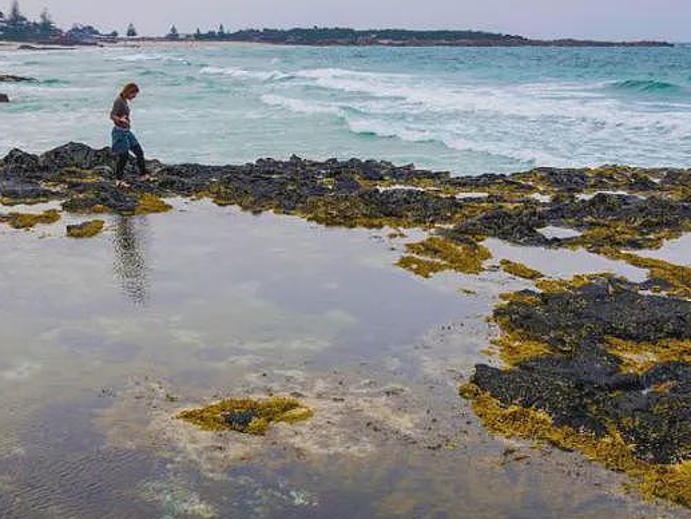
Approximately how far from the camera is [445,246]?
1199cm

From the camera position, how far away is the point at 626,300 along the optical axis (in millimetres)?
9456

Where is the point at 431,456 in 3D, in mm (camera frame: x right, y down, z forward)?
(664, 1538, 5780)

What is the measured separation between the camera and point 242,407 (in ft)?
21.2

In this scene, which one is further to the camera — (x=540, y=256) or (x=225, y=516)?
(x=540, y=256)

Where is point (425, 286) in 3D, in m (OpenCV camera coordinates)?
(1.08, 0.38, 10.15)

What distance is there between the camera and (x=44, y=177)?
18401mm

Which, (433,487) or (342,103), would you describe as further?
(342,103)

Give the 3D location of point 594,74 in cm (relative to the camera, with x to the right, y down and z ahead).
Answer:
(2508, -1855, 7730)

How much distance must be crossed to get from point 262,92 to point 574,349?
148ft

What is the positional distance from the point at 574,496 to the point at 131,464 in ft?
10.6

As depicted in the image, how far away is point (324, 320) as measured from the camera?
28.7 ft

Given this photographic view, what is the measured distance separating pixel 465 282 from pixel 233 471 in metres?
5.63

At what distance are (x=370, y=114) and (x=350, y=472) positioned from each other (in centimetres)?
3275

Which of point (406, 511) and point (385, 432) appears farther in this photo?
point (385, 432)

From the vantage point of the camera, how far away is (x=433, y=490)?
17.5ft

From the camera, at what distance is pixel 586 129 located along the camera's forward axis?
31.8 metres

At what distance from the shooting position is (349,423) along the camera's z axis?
6.28 m

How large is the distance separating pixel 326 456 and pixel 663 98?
46.0m

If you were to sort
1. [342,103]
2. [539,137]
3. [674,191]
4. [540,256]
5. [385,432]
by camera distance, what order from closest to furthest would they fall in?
[385,432] < [540,256] < [674,191] < [539,137] < [342,103]

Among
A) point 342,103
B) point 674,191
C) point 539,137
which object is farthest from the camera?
point 342,103

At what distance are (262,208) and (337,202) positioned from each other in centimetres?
154

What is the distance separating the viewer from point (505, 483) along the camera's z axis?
17.8 ft
